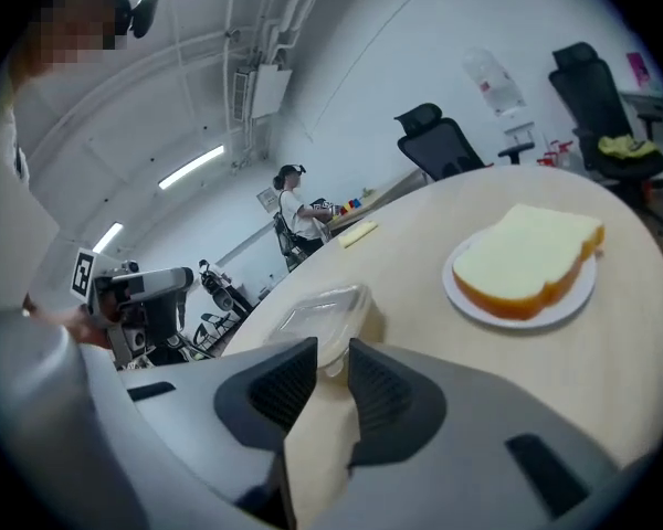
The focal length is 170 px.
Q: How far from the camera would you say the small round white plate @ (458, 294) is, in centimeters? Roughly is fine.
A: 14 centimeters
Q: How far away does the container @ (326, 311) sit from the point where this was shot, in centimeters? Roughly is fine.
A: 21 centimeters
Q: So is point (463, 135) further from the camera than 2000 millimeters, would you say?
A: no
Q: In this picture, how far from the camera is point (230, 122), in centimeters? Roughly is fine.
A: 205 centimeters
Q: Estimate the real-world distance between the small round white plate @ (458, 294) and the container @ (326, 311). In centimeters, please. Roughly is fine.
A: 15 centimeters
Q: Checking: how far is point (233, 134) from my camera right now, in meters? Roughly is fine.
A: 2.43 meters
